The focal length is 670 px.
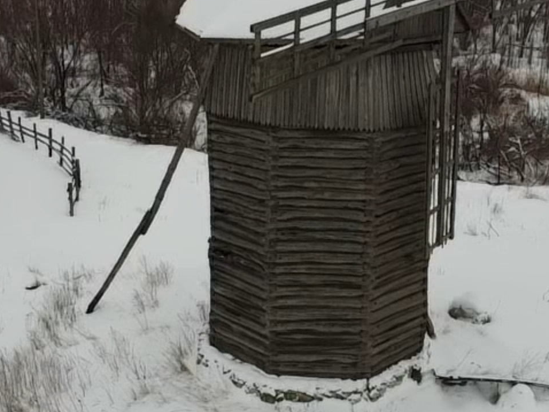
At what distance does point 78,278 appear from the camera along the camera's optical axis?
52.2 feet

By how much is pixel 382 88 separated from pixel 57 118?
28100 mm

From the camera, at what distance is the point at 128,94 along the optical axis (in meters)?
35.4

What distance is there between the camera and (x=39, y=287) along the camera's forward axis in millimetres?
15653

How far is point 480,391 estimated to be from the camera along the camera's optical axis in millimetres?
11145

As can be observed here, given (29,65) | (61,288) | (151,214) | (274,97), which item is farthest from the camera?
(29,65)

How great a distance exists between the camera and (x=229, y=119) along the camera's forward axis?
10.9 meters

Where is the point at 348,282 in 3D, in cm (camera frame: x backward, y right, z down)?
(-1066, 117, 123)

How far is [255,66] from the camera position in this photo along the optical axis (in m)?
8.51

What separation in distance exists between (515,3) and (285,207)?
4.91 m

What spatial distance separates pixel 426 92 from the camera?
10.4 m

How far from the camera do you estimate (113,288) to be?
15.2m

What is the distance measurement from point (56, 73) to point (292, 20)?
32681 millimetres

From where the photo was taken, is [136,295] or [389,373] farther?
[136,295]

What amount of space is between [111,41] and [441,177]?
32.4m

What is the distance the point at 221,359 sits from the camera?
11.7 m

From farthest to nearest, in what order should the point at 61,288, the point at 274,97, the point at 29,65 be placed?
1. the point at 29,65
2. the point at 61,288
3. the point at 274,97

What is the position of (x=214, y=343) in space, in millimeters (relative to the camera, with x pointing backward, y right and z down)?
(-12109, -1089, 2503)

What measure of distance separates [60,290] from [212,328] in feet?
16.1

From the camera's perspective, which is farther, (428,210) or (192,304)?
(192,304)

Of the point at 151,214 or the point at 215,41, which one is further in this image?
the point at 151,214

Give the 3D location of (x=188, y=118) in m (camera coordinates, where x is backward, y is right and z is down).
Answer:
(-11.89, -1.51, -1.53)

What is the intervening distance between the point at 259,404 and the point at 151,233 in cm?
879
